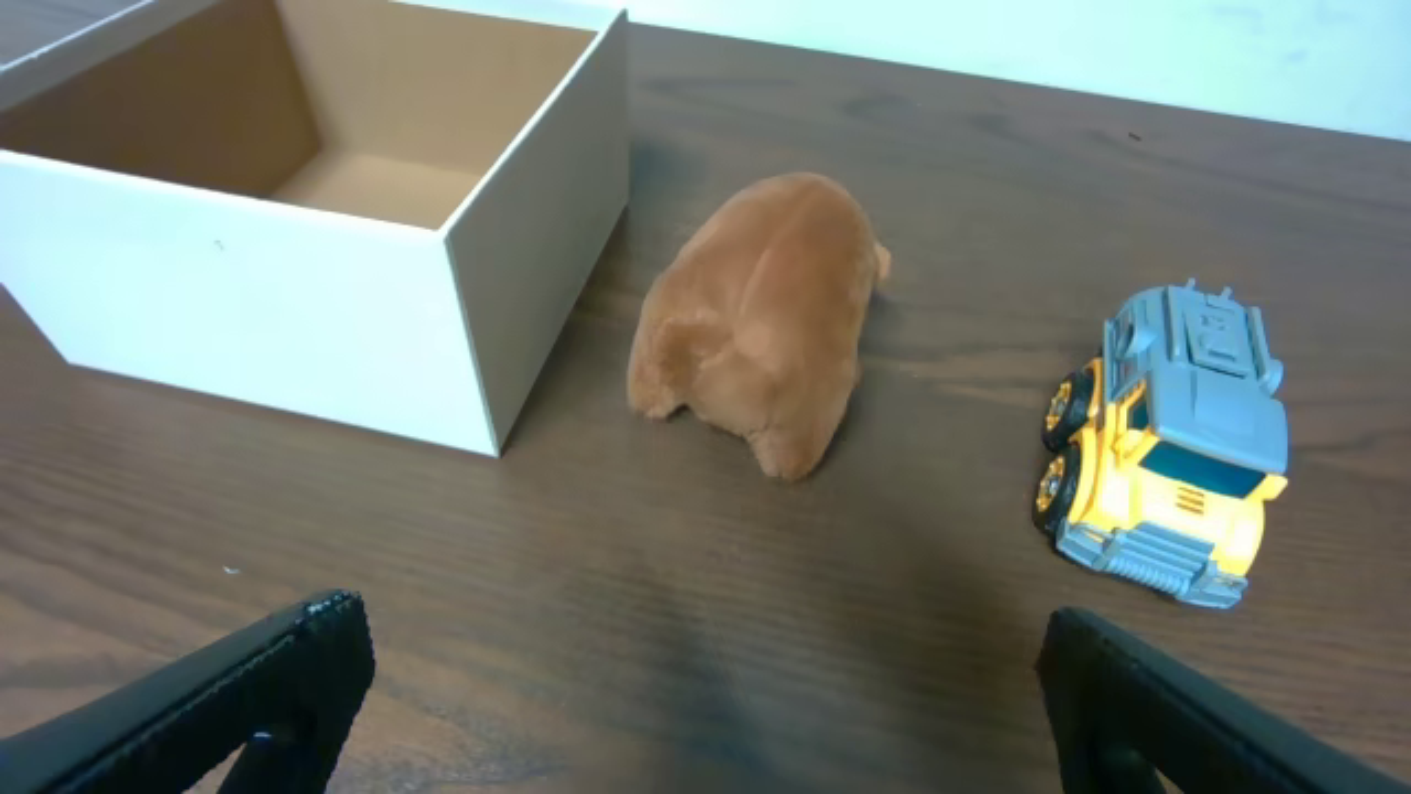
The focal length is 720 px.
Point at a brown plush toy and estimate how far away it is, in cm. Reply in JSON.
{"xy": [757, 298], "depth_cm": 23.3}
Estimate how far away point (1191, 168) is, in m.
0.465
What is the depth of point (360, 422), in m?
0.275
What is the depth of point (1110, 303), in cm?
36.3
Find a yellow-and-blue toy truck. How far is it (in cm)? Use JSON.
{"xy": [1162, 420], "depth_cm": 22.0}
